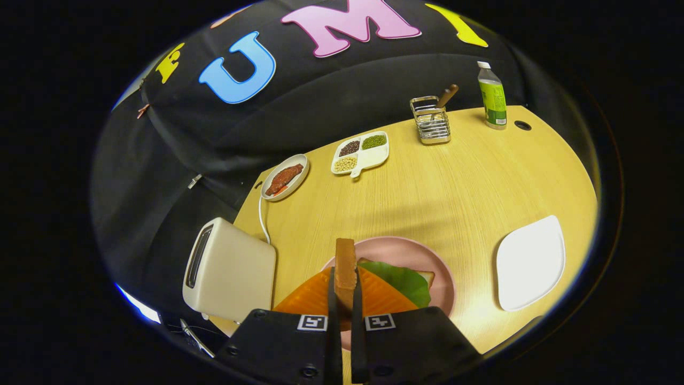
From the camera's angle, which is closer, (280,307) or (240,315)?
(280,307)

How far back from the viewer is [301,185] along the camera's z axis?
52.8 centimetres

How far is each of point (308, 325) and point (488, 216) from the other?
11.15 inches

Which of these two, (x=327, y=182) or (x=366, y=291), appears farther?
(x=327, y=182)

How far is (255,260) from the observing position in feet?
0.932

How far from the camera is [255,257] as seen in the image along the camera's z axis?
28.6cm

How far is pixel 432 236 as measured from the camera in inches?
9.42

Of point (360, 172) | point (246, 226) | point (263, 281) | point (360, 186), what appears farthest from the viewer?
point (246, 226)

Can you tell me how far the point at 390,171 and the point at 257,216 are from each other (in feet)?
1.465

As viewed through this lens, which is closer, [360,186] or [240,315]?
[240,315]

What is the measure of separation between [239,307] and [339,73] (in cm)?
72.4

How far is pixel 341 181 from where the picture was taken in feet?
1.458

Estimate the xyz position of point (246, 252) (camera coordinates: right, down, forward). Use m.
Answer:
(-0.188, 0.113, 0.274)

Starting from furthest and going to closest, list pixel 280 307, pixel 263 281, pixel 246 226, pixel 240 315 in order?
pixel 246 226 > pixel 263 281 > pixel 240 315 > pixel 280 307

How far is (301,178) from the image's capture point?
1.679 ft

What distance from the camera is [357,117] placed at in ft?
1.824

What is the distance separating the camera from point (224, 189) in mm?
870

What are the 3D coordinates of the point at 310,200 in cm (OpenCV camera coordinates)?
(-9.7, 0.3, 44.9)

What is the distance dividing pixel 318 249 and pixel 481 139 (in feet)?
1.565

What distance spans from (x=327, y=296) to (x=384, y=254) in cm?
16.2

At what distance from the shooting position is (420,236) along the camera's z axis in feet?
0.817

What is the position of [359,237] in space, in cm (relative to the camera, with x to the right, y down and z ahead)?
(2.2, 7.6, 30.1)

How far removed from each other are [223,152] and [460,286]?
41.39 inches
